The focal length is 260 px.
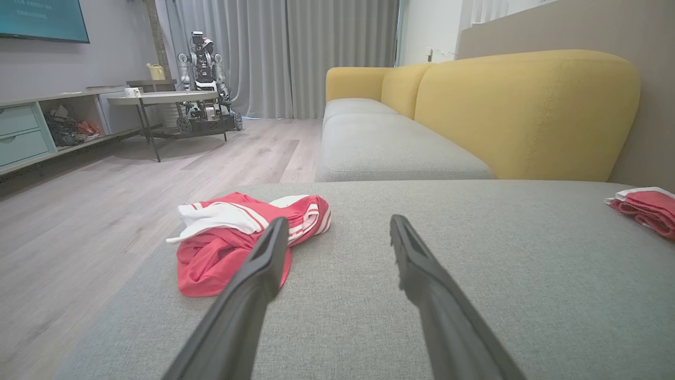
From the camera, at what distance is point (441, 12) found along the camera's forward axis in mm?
1986

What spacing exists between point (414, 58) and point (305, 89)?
165.5 centimetres

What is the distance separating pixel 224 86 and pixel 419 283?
3273mm

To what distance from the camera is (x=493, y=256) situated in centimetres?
33.2

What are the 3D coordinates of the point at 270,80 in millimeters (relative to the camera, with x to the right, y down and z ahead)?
(-920, -1463, 3676)

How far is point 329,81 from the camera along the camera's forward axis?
9.503 feet

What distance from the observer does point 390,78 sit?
2.38 metres

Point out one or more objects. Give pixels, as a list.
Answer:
- table [163,101]

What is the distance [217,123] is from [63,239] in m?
1.91

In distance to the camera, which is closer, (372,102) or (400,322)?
(400,322)

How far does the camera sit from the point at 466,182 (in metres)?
0.56

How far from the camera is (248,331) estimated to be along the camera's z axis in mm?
62

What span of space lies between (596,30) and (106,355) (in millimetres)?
1376

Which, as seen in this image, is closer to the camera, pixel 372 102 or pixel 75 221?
pixel 75 221

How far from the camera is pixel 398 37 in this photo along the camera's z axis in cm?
336.6

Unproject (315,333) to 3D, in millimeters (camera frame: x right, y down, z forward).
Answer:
(-19, 149, 252)

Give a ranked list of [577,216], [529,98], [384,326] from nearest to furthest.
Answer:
[384,326] → [577,216] → [529,98]

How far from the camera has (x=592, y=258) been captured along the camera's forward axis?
12.69 inches
